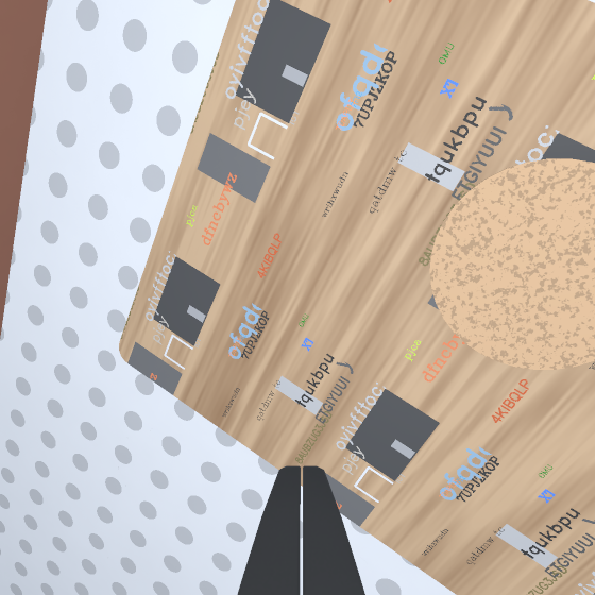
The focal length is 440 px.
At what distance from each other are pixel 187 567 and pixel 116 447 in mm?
116

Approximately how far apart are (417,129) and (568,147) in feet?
0.23

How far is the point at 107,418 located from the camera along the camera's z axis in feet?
1.15

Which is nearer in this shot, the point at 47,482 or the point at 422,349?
the point at 422,349

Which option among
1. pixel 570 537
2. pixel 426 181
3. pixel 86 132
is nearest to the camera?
pixel 426 181

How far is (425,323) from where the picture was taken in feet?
0.80

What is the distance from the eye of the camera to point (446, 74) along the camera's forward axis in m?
0.21

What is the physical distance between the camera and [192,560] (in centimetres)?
35.8

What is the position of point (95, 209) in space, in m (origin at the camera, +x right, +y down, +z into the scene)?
(-0.140, -0.060, 0.303)

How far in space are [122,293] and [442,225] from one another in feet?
0.72

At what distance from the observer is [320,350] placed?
26.9 cm

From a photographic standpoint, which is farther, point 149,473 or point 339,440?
point 149,473

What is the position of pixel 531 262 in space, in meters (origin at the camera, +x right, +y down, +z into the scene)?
(0.114, -0.017, 0.213)

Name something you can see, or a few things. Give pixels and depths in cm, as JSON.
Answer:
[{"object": "coaster", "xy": [522, 266], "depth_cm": 21.5}]

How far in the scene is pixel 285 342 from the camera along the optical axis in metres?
0.28

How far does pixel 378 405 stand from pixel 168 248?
167mm

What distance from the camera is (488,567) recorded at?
26.7cm

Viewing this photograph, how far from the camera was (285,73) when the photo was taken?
235 mm
